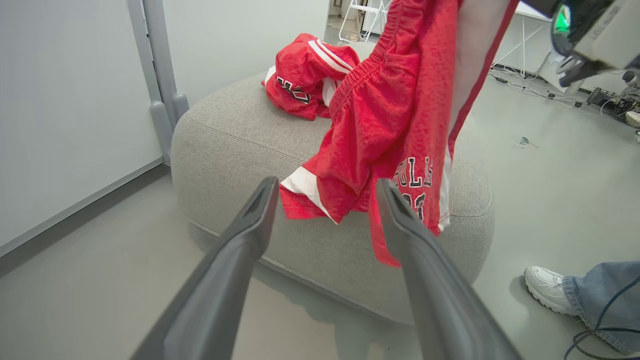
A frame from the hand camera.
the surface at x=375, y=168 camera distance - 22.0 cm.
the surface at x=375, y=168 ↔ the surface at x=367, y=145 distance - 3.0 cm.
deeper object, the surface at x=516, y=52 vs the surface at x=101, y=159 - The surface at x=516, y=52.
